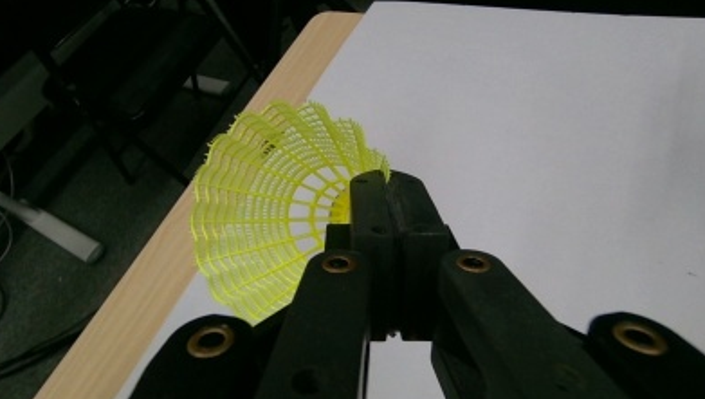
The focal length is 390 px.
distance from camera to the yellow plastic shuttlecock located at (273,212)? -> About 0.171 meters
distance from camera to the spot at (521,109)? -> About 0.384 meters
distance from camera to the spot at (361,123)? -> About 0.422 meters
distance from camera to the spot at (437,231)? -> About 0.086 meters
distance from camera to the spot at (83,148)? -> About 1.601 meters
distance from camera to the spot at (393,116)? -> About 0.418 meters
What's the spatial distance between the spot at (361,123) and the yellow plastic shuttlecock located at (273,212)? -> About 0.270 meters
